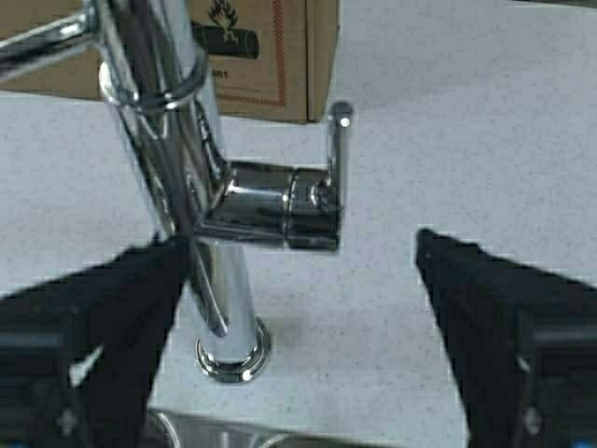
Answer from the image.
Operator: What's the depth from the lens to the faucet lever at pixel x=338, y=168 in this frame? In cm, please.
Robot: Close to 23.5 centimeters.
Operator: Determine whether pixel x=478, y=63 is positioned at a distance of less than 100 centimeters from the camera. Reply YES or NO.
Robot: YES
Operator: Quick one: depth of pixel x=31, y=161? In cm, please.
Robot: About 51.2 centimeters from the camera.
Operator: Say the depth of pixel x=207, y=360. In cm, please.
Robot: 40.6 centimeters.
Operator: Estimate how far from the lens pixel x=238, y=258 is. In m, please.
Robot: The depth is 0.314 meters.
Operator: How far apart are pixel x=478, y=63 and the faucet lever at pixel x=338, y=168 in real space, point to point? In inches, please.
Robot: About 15.9 inches apart.
